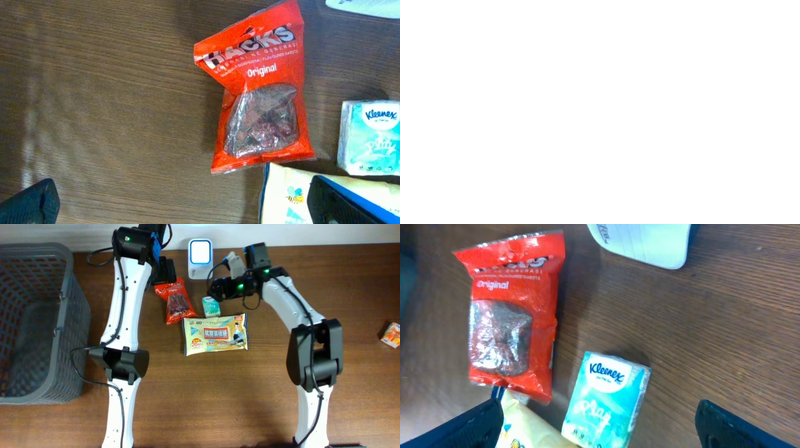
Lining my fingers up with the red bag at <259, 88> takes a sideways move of 6.7 cm to the right.
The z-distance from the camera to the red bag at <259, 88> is 22.7 cm.
